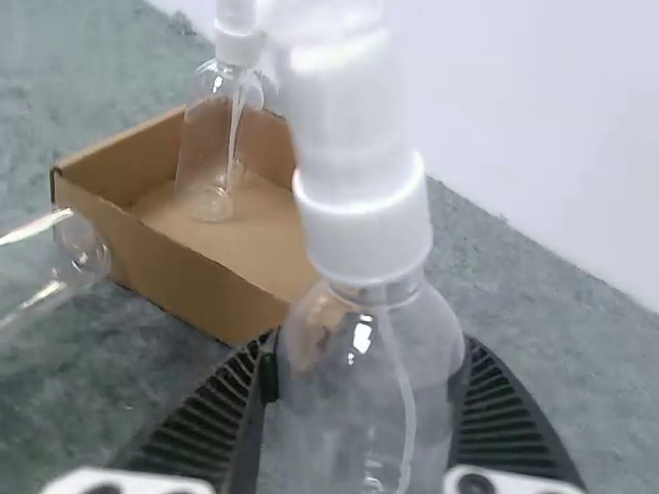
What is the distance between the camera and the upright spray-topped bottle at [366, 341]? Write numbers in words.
four inches
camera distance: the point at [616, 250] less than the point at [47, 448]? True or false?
false
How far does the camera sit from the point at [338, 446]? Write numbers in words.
four inches
